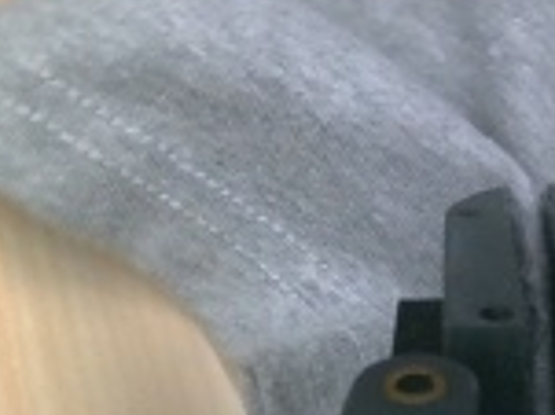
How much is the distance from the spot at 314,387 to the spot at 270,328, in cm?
1 centimeter
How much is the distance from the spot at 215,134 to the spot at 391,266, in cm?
4 centimeters
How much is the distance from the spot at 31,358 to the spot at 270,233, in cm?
5 centimeters
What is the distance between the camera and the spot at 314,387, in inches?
4 inches
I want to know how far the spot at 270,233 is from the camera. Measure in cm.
11 centimeters
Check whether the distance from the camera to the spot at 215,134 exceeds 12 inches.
Nope
